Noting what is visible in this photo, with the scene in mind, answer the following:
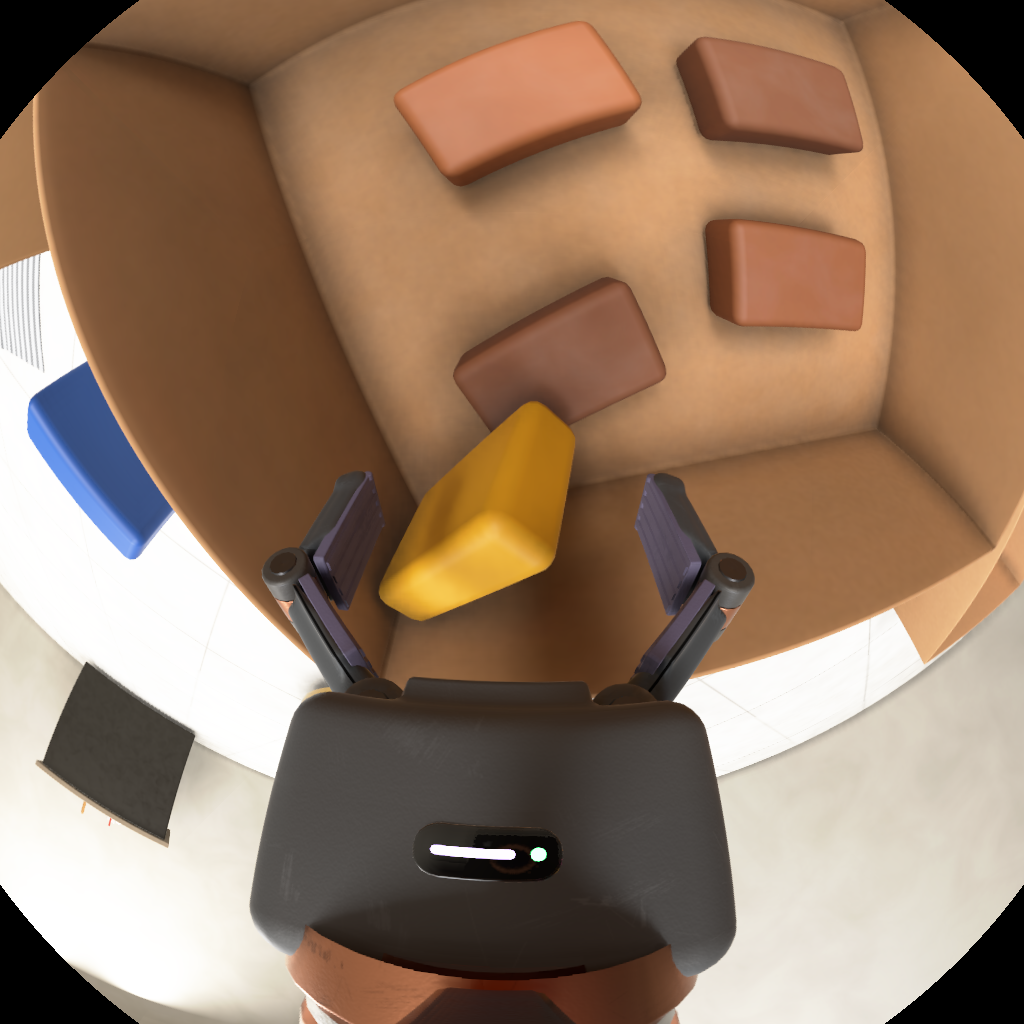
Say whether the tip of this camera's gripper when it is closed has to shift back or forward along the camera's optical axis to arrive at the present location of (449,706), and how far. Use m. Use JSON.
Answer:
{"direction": "back", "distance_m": 0.081}

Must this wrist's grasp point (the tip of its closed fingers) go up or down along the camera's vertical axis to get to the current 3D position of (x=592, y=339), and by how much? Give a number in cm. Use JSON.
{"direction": "up", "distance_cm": 9.3}

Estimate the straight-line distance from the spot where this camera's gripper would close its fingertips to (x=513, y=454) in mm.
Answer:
43

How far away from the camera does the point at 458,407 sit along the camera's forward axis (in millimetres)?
276

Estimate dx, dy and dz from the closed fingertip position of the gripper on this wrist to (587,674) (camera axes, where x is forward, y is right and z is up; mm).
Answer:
(51, 41, -92)

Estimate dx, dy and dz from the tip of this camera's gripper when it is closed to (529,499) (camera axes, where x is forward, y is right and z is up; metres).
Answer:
(0.025, 0.009, 0.000)

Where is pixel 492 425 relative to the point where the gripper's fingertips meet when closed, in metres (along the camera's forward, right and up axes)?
(0.099, -0.011, 0.049)

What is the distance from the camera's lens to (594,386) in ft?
0.71

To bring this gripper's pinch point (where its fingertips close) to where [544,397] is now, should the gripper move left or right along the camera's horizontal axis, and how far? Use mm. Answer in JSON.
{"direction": "right", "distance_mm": 21}

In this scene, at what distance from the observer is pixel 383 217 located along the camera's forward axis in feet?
0.61

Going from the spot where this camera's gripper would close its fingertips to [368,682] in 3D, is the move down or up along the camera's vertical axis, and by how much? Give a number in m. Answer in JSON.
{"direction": "down", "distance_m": 0.039}

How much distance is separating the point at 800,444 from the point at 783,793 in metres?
1.84

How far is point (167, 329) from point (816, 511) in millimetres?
389

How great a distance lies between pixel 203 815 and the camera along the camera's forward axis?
58.04 inches

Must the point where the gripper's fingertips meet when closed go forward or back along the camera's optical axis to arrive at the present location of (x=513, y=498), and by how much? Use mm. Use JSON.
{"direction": "forward", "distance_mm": 20}

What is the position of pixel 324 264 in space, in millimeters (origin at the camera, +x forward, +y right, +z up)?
(203, -129, 171)

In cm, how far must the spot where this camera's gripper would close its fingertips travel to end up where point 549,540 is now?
3.3

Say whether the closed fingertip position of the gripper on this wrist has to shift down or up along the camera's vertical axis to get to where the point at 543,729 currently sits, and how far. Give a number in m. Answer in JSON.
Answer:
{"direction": "down", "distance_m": 0.037}

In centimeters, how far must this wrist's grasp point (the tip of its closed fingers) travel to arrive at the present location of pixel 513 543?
2.3

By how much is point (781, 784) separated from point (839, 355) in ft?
6.26
